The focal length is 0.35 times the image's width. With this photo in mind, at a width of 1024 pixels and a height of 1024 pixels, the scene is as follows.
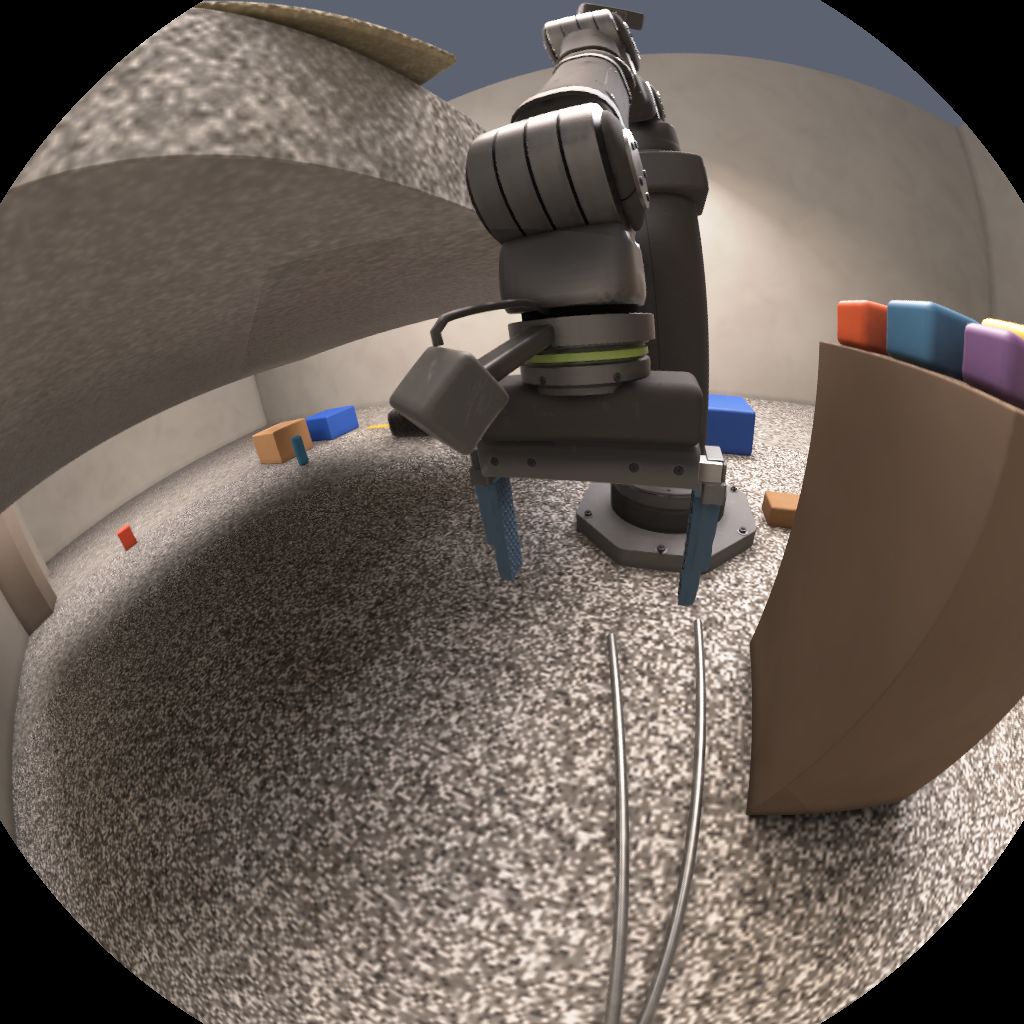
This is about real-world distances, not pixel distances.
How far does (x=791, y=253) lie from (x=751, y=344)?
728 millimetres

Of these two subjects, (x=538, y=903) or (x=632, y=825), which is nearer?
(x=538, y=903)

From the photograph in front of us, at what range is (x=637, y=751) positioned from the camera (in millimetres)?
388

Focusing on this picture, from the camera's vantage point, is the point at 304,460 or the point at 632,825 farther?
the point at 304,460

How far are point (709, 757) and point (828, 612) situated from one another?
25.8 centimetres

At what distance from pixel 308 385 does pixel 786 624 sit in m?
4.506

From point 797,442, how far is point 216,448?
571.6 cm

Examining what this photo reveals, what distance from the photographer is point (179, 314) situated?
0.687 ft

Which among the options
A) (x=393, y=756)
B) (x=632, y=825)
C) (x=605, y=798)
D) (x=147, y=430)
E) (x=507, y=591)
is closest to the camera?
(x=632, y=825)

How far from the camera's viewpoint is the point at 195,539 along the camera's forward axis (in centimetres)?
118.1

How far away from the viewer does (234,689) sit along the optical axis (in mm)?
515

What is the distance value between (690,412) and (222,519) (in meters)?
1.882

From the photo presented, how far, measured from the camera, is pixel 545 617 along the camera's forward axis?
2.116 feet

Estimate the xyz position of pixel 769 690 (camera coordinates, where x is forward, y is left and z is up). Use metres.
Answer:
(0.347, -0.338, -0.234)

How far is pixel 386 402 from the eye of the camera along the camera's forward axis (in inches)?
126.95

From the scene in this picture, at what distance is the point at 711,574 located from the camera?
0.666m

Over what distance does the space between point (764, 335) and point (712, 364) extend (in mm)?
431

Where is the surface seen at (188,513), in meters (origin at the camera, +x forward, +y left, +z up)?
(1.523, 1.911, -0.009)

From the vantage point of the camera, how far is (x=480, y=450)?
186mm

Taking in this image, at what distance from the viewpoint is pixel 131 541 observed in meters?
1.241

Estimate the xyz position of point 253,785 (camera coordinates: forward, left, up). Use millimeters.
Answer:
(344, 407, -431)

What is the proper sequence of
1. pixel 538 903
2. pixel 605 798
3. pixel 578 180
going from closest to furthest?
pixel 578 180, pixel 538 903, pixel 605 798
